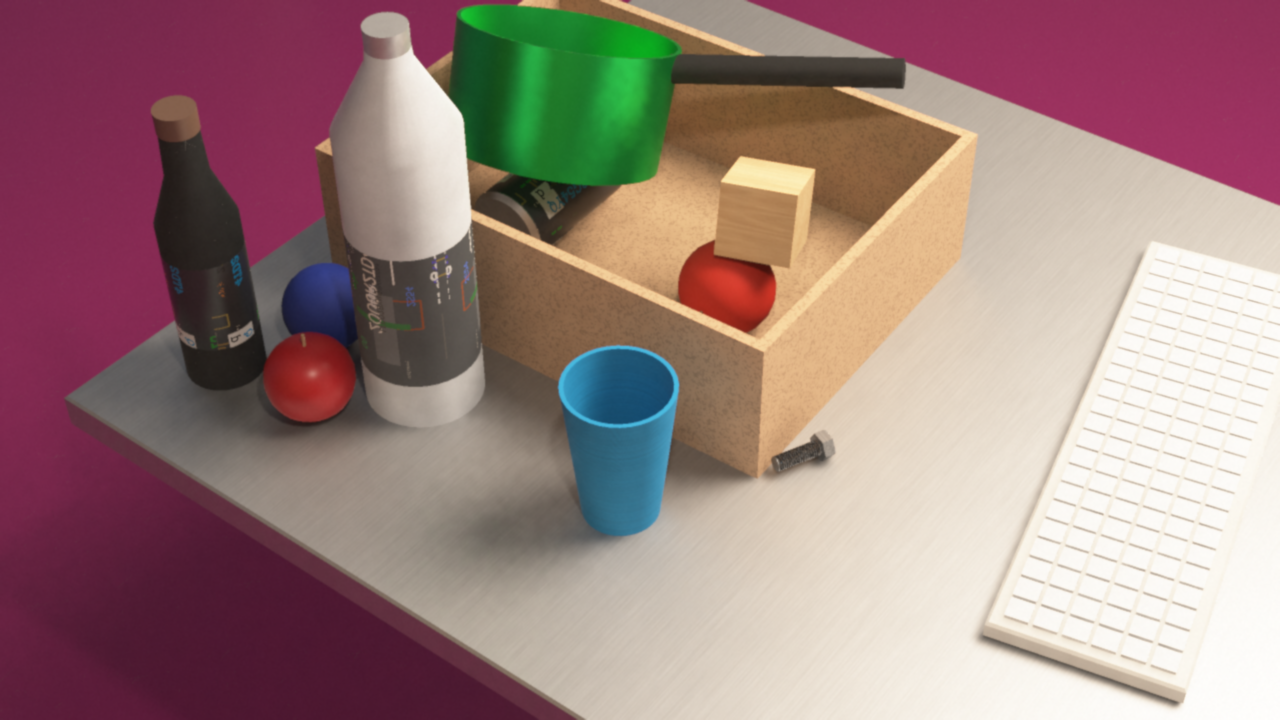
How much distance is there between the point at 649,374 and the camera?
4.101ft

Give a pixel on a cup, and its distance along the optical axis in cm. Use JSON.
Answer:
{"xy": [619, 452], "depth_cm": 120.8}

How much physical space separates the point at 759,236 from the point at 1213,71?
1.663 m

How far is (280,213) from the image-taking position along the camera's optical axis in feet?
8.347

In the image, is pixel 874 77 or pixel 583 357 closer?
pixel 583 357

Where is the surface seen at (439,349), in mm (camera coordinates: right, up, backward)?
(-140, 7, -1310)

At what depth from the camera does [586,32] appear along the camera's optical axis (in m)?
1.478

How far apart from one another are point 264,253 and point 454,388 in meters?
1.207

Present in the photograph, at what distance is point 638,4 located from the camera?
178.1 centimetres

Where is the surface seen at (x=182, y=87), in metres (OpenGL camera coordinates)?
(-0.677, 0.403, -2.771)

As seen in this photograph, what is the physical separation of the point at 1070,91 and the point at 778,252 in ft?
5.016

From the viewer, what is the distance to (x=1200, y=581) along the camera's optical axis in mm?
1220

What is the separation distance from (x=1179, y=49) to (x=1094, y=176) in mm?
1366

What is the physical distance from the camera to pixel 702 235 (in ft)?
4.967

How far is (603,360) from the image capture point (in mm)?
1249

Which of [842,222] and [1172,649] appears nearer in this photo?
[1172,649]

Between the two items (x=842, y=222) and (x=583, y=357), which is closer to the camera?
(x=583, y=357)

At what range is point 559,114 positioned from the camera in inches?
52.54

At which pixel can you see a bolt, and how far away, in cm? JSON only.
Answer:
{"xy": [806, 451], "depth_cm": 131.5}
